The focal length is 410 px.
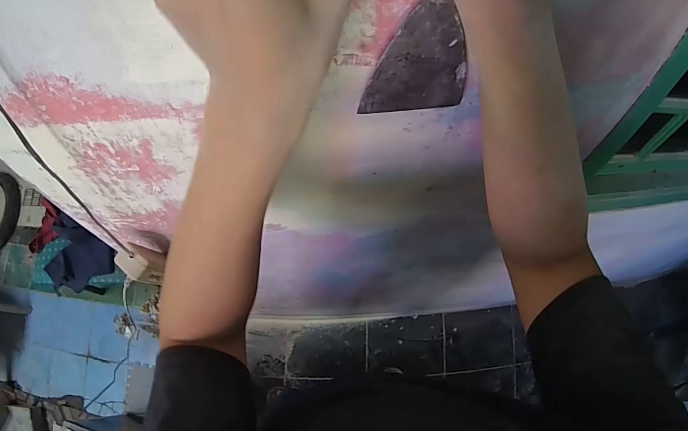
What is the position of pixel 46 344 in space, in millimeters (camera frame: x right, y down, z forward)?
(-1270, 633, 1371)

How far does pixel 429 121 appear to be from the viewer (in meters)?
0.353

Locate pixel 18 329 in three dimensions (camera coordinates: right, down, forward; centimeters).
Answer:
(-145.4, 59.8, 136.4)

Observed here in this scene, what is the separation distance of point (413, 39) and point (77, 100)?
284 mm

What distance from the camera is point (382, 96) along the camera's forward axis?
0.291 m

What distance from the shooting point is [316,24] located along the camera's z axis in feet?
0.536

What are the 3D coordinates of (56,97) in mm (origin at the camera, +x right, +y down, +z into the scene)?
(-252, -97, 279)

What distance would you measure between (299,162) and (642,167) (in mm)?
609

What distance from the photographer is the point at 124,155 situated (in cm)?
37.7

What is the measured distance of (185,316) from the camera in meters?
0.298

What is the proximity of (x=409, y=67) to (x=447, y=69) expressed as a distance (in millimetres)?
32

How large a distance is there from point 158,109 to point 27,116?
0.152 m

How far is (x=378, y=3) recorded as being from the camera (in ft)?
0.751

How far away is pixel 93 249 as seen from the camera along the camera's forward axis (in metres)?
1.093

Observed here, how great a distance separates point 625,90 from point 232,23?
383 mm

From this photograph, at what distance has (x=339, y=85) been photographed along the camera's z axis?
0.301 m

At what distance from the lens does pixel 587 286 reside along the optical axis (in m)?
0.282
